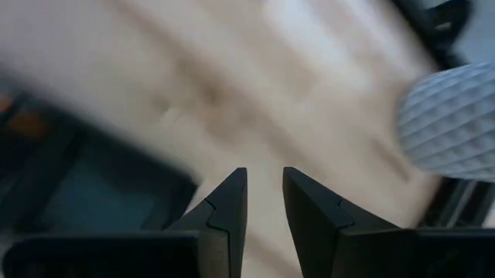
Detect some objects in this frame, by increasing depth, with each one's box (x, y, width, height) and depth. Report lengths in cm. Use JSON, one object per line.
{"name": "black object", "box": [0, 95, 196, 141], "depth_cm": 20.8}
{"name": "black object", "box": [391, 0, 82, 70], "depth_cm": 31.2}
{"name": "black object", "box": [419, 178, 76, 50], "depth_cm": 32.5}

